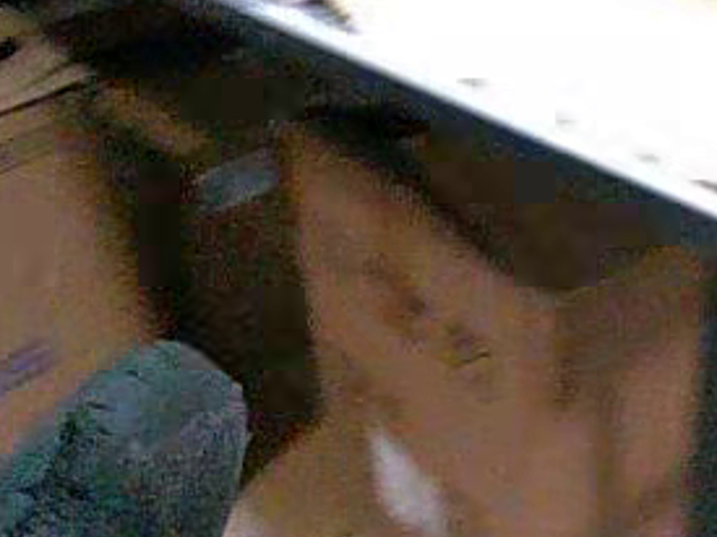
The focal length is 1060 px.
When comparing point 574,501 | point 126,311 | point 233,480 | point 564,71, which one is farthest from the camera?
point 126,311

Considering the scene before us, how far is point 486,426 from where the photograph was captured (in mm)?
725

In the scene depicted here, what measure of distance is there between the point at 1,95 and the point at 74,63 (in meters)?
0.07

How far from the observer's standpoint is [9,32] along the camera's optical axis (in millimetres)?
965

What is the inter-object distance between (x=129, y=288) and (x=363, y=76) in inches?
21.05

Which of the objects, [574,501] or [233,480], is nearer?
[233,480]

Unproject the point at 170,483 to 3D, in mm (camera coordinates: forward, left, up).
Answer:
(85, 14, -17)

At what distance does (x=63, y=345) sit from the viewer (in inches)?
36.20

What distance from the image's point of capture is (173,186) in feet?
3.19

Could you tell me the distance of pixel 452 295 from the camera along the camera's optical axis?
698 millimetres

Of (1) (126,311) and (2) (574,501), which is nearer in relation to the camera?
(2) (574,501)

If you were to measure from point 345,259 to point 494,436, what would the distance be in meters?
0.19

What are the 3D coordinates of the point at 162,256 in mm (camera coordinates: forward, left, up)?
(975, 169, 9)

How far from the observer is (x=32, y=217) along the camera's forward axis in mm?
875

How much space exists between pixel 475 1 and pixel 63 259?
530mm

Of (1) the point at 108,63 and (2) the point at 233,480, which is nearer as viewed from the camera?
(2) the point at 233,480

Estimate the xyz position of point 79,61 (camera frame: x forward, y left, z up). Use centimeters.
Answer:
(96.3, 23.4, 17.6)

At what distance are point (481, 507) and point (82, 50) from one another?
0.53m

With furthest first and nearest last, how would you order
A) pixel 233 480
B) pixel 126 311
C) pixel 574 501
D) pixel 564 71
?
1. pixel 126 311
2. pixel 574 501
3. pixel 564 71
4. pixel 233 480

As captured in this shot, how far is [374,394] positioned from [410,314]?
12.4cm

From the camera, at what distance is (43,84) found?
878 mm

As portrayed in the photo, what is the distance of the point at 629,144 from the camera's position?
35.9 cm

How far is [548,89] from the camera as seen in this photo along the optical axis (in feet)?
1.26
